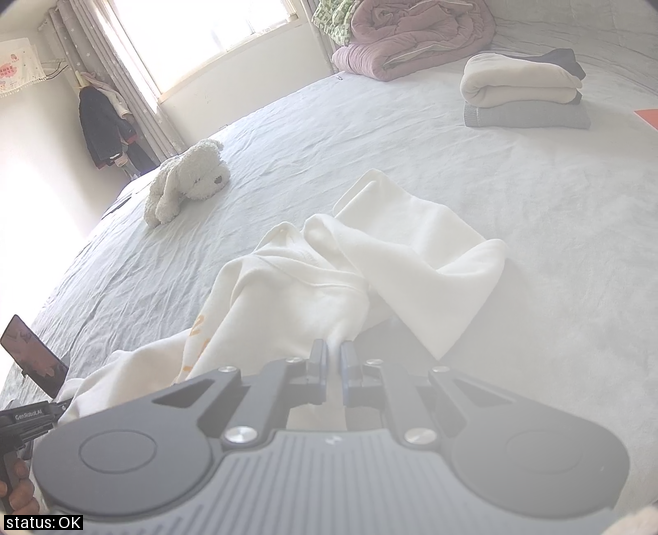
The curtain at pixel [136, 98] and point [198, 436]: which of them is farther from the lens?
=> The curtain at pixel [136, 98] is more distant.
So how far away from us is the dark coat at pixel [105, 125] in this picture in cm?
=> Roughly 171.0 centimetres from the viewpoint.
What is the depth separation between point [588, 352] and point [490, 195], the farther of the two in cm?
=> Point [490, 195] is farther by 13.0 centimetres.
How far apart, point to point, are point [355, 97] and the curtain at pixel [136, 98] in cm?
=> About 218.0 centimetres, straight-line.
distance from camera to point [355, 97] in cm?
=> About 74.6 centimetres from the camera.
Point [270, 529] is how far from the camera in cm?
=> Around 3.3 centimetres.
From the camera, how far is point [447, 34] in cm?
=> The depth is 70.6 centimetres.
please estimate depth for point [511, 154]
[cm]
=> That's 30.1 centimetres.
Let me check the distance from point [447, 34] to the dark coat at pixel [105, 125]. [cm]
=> Roughly 241.3 centimetres.
